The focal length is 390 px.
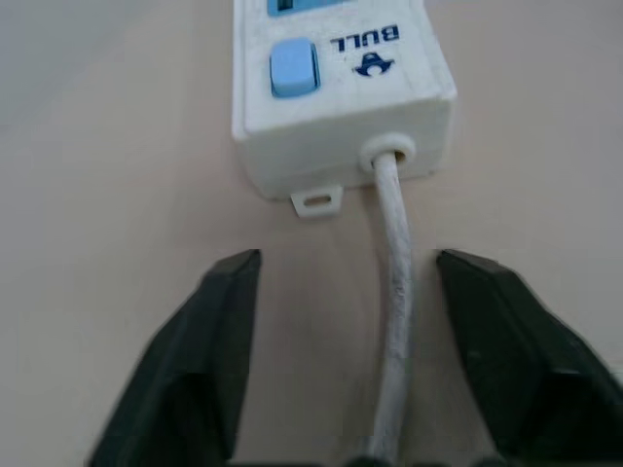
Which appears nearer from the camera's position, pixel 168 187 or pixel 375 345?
pixel 375 345

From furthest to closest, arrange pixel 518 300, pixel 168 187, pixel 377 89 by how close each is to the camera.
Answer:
pixel 168 187 > pixel 377 89 > pixel 518 300

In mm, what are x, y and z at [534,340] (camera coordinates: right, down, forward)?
(38, 18, 65)

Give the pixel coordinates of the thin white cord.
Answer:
[395, 322]

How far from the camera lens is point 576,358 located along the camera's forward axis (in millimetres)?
63

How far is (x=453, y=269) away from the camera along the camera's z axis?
9.6 centimetres

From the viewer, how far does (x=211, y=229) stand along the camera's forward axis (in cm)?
12.7

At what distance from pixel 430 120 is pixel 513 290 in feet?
0.163

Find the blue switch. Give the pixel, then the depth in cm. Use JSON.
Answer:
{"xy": [292, 67], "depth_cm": 10.3}

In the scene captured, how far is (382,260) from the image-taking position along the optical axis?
11.2 centimetres

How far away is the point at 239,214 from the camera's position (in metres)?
0.128

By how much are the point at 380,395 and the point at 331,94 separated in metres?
0.076

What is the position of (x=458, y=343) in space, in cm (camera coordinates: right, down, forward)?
(3.4, 2.6, 8.9)

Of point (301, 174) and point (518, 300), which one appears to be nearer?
point (518, 300)

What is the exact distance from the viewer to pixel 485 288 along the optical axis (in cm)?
7.7

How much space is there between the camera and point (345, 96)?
9.9 centimetres

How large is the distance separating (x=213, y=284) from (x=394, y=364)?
0.153ft

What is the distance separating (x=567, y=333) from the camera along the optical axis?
0.214ft

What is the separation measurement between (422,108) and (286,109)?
0.035 meters
